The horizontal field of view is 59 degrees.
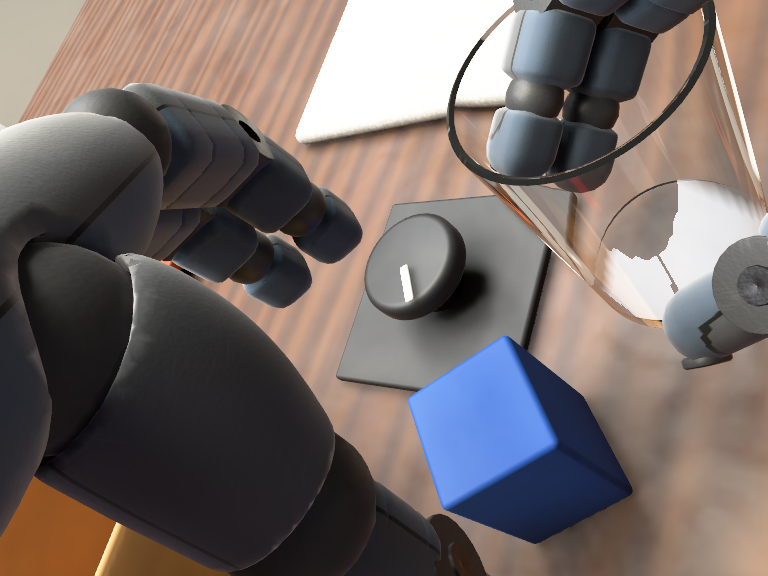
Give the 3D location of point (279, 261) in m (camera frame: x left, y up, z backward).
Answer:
(0.027, 0.007, -0.176)

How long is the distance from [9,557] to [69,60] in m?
0.752

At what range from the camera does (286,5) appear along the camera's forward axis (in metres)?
0.552

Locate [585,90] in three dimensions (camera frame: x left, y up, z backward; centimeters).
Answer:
(-5.1, 5.0, -17.3)

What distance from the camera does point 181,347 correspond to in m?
0.072

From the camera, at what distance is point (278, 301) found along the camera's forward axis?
18.3 cm

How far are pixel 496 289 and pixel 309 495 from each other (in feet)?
0.699

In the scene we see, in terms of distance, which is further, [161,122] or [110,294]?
[161,122]

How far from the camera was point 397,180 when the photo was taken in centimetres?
36.8

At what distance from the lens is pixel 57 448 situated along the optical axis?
0.229 ft

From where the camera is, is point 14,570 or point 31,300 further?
point 14,570

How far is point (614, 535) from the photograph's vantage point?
8.69 inches

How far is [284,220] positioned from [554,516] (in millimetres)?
132

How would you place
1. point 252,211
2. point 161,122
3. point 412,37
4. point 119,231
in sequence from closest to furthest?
1. point 119,231
2. point 161,122
3. point 252,211
4. point 412,37

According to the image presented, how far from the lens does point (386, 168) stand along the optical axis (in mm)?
378

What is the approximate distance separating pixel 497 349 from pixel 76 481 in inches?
5.97

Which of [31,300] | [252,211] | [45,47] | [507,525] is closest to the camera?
[31,300]

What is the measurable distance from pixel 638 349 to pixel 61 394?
21.6 centimetres

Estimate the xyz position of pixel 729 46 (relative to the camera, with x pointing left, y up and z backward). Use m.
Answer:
(-0.140, 0.098, -0.276)

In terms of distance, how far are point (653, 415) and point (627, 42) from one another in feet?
0.409

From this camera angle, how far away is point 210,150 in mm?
124

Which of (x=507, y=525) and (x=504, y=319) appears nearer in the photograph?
(x=507, y=525)

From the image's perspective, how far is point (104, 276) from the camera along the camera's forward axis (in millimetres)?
72
